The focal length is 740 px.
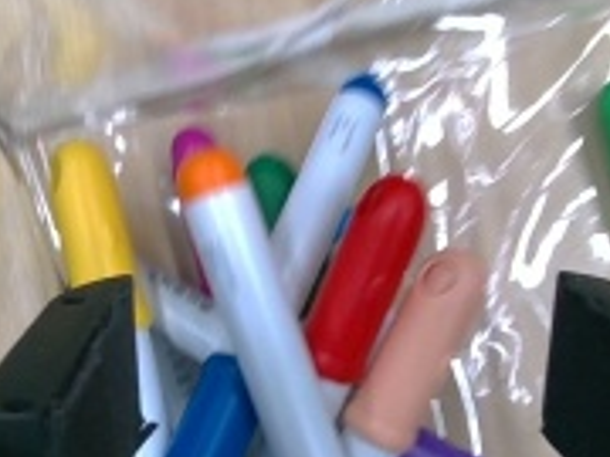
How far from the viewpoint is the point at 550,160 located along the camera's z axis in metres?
0.220

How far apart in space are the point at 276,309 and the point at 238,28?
0.100 meters

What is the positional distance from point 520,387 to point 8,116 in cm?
16.8

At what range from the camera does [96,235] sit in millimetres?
170

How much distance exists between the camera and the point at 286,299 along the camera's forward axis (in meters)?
0.161

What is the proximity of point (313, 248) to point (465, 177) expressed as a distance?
6.3cm

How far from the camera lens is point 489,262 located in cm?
21.5

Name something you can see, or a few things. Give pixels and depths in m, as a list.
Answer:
- orange marker (276, 360): 0.156 m
- red cap (367, 275): 0.160 m
- peach cap (411, 340): 0.163 m
- pouch (513, 55): 0.224 m

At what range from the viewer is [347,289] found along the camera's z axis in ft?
0.526

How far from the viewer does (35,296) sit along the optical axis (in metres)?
0.209

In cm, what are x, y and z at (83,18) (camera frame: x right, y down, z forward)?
(-6.6, -6.2, 22.0)

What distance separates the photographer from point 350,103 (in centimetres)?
19.1

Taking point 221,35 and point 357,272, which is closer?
point 357,272

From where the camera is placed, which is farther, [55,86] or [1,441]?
[55,86]

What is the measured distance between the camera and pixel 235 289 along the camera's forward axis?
15.8cm

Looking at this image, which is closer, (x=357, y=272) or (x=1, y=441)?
(x=1, y=441)

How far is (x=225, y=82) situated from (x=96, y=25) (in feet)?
0.140

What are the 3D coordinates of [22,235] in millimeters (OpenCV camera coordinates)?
(-82, 2, 211)
